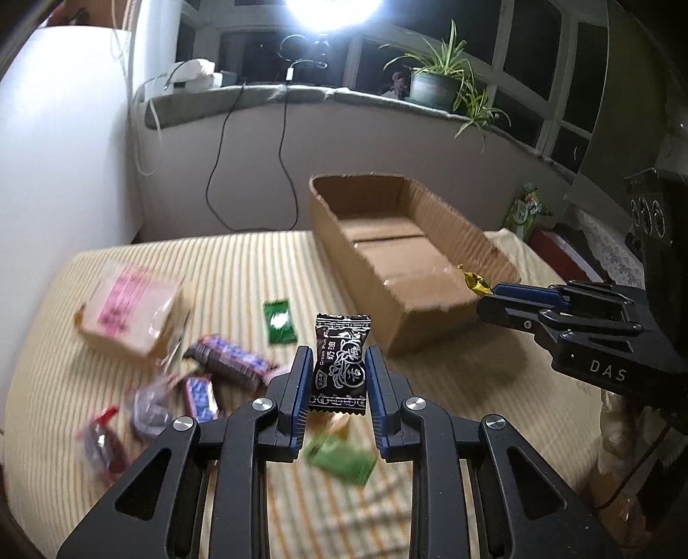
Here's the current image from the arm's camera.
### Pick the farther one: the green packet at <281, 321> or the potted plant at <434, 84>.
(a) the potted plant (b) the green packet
(a)

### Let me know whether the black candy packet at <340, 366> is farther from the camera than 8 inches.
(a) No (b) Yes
(a)

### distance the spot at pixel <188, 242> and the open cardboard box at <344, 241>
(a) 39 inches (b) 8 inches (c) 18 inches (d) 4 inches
(b)

